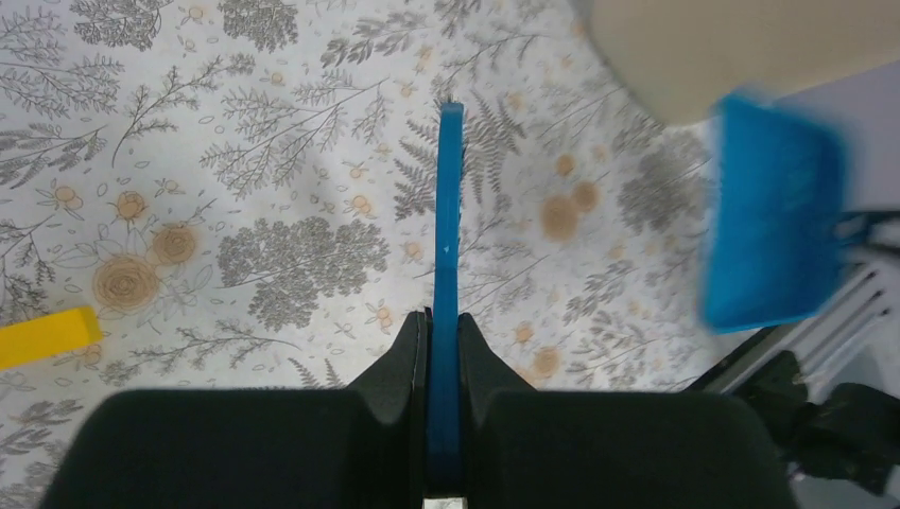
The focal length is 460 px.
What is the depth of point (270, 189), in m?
0.359
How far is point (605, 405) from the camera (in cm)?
3.4
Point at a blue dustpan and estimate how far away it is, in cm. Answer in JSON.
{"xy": [773, 264], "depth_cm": 25.0}
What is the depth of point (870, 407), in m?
0.417
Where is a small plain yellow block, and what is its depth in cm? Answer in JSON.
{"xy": [64, 331], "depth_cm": 28.6}
